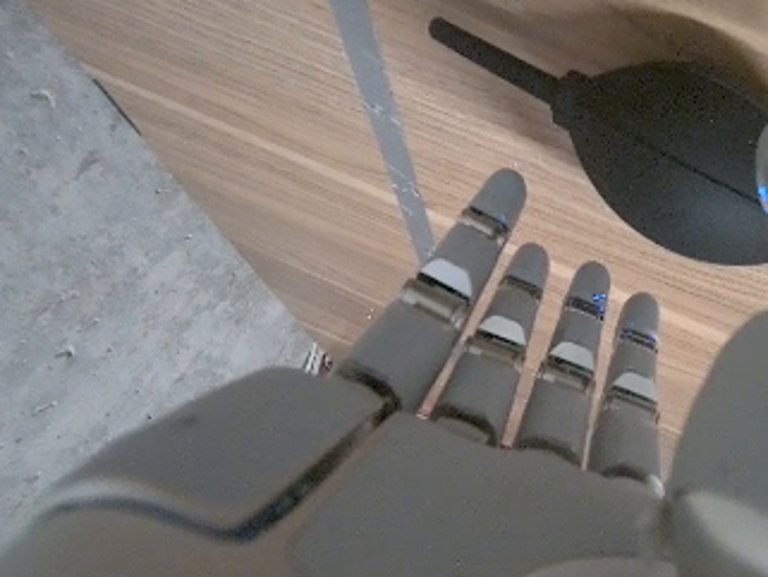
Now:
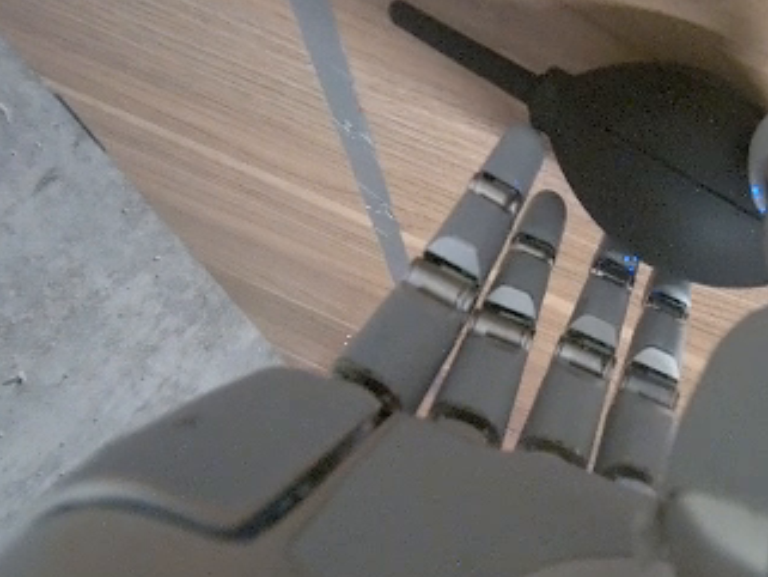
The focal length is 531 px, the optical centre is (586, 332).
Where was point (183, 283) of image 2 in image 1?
[213, 260]
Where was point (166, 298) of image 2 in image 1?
[198, 274]
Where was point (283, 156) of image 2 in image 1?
[313, 138]
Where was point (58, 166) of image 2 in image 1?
[97, 149]
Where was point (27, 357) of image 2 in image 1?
[75, 332]
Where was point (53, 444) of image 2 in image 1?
[101, 413]
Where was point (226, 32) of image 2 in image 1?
[262, 20]
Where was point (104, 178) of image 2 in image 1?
[139, 159]
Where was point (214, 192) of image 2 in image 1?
[244, 172]
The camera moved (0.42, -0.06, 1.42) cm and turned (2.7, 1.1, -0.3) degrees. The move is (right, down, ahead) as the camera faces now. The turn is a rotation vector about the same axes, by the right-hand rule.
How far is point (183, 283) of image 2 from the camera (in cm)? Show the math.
Match in image 1: (213, 260)
Lens distortion: small
Without the rotation = (213, 260) rotated by (-2.7, -1.1, 0.3) degrees = (200, 283)
Shift in x = 200 - 183 = 17 px
Pixels from centre = 200 - 586 = -386 px
Depth = (focal length * move right - pixels from centre * move ahead) / shift = (531 * 0.42 - (-386) * 1.42) / 17 = (223.02 - (-548.12)) / 17 = 771.14 / 17 = 45.4 cm
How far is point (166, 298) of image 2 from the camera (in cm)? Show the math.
Match in image 1: (198, 274)
Lens distortion: small
Without the rotation = (198, 274) rotated by (-2.7, -1.1, 0.3) degrees = (184, 296)
Shift in x = 184 - 166 = 18 px
Pixels from centre = 184 - 586 = -402 px
Depth = (focal length * move right - pixels from centre * move ahead) / shift = (531 * 0.42 - (-402) * 1.42) / 18 = (223.02 - (-570.84)) / 18 = 793.86 / 18 = 44.1 cm
